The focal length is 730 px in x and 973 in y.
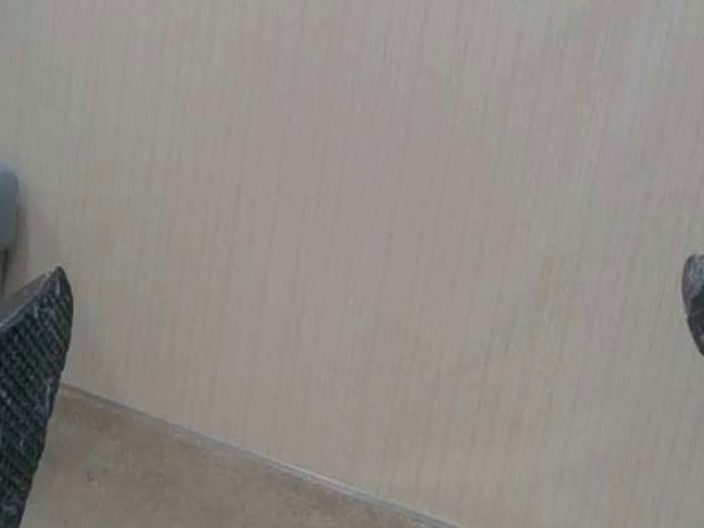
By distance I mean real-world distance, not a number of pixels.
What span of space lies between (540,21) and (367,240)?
0.34 meters

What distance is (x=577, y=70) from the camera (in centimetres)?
101.0

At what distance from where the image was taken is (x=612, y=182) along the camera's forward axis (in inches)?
40.32

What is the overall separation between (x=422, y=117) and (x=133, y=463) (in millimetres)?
587

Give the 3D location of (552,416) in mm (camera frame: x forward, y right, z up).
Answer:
(1103, 299, -172)

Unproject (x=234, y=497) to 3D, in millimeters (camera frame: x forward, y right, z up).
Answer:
(1081, -178, -264)

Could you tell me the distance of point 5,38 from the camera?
3.811 ft

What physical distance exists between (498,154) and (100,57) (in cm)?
63.3

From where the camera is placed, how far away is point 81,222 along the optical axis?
1.19 m

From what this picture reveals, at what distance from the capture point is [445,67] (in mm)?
1045

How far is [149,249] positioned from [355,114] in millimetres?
383

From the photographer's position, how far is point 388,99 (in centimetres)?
106.8

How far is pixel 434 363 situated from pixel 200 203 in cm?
41.5

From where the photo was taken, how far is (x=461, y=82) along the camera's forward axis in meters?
1.04

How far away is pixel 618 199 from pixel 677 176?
79 millimetres

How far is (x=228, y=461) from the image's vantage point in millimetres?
1158

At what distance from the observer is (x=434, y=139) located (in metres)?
1.06

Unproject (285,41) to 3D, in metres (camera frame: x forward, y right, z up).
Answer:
(1.083, -0.101, 0.251)
